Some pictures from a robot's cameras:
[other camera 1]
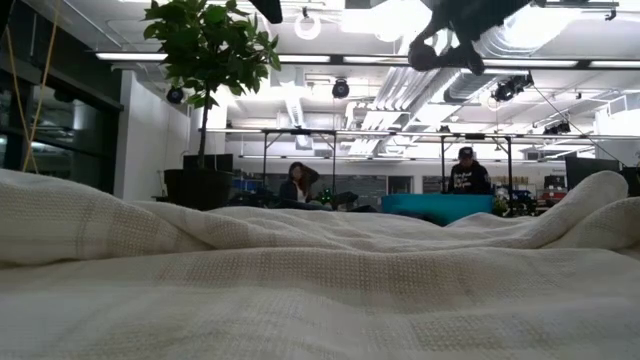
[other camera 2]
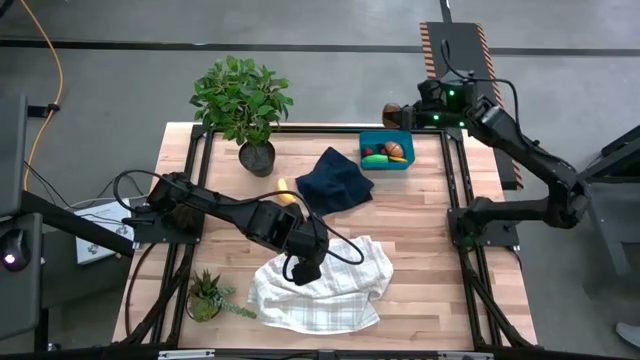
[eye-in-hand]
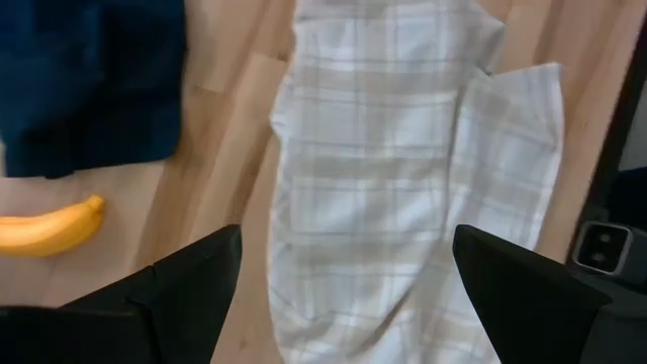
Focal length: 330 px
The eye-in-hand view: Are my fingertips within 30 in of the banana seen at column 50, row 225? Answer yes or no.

Yes

